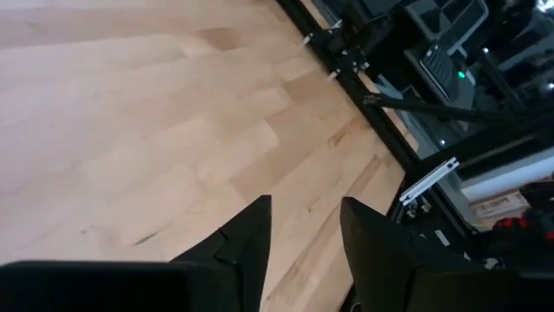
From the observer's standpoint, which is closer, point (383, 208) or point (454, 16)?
point (383, 208)

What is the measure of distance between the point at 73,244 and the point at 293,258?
0.807 ft

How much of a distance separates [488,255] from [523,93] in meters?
3.06

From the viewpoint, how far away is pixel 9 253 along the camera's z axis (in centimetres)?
21.7

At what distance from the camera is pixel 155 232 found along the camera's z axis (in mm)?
286

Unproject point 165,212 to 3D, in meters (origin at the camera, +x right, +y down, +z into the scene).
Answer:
(-0.123, 0.058, 0.302)

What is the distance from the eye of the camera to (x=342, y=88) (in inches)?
26.95

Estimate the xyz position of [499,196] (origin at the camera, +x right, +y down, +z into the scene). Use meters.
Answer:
(2.291, 0.390, 2.882)

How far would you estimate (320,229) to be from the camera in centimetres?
43.0

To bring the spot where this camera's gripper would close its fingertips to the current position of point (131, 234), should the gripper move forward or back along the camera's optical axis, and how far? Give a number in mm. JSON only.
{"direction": "forward", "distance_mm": 163}

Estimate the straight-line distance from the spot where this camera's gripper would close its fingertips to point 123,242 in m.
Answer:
0.23

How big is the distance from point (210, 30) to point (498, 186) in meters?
3.42

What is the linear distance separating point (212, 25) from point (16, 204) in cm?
39.2

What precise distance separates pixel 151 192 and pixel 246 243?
270 mm

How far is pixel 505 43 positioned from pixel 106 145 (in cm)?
371.1

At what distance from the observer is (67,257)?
0.773 feet

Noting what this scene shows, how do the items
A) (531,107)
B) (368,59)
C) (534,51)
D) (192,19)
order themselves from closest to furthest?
(192,19), (531,107), (368,59), (534,51)

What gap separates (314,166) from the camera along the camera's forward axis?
48.8cm

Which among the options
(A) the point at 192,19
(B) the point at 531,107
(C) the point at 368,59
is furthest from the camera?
(C) the point at 368,59

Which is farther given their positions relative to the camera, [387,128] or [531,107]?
[387,128]

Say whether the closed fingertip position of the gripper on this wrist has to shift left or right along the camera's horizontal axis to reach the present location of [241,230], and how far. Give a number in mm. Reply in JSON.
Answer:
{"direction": "left", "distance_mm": 20}

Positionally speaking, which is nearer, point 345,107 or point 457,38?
point 345,107

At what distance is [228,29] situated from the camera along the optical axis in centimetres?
51.5

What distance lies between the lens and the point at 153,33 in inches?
15.90

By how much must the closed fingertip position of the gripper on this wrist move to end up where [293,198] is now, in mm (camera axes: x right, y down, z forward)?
(10, 40, 315)

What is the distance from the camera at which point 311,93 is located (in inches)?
23.23

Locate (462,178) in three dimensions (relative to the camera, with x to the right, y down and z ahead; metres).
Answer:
(2.129, 0.224, 3.231)
